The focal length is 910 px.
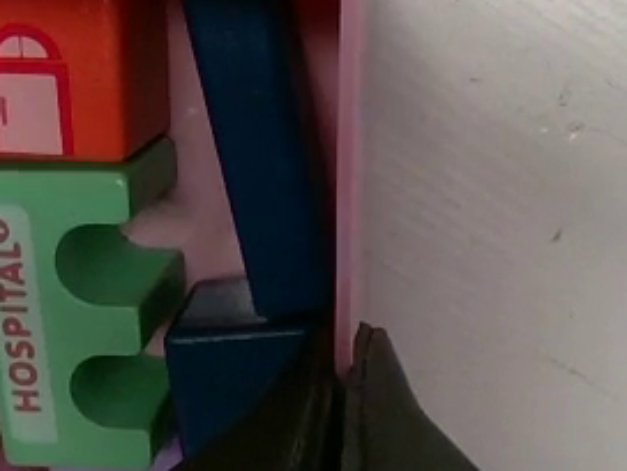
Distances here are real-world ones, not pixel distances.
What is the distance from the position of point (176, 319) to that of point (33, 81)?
4.9 centimetres

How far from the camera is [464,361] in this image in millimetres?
198

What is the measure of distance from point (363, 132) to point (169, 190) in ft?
0.132

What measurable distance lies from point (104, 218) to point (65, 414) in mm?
40

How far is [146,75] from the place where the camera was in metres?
0.162

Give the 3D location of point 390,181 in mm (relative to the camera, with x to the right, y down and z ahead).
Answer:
(16, -11, 186)

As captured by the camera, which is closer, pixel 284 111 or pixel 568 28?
pixel 284 111

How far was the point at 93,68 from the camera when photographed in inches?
5.84

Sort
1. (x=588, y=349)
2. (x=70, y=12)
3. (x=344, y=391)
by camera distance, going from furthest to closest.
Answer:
(x=588, y=349) → (x=70, y=12) → (x=344, y=391)

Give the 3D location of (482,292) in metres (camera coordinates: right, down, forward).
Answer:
(0.037, 0.012, 0.192)

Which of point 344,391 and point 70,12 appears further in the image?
point 70,12

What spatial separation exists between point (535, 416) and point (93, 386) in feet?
0.315

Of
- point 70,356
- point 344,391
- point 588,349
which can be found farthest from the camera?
point 588,349

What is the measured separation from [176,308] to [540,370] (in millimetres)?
80

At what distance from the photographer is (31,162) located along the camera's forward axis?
0.157m

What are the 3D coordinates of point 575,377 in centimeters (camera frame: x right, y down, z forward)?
(5.8, 3.2, 19.7)

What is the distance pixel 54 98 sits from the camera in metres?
0.150

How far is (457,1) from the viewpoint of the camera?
17.4cm

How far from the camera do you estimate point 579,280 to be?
7.46 inches

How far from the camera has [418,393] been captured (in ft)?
0.660

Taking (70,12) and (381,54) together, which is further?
(381,54)

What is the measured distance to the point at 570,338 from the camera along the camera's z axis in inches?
7.63

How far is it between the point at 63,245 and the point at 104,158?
18mm
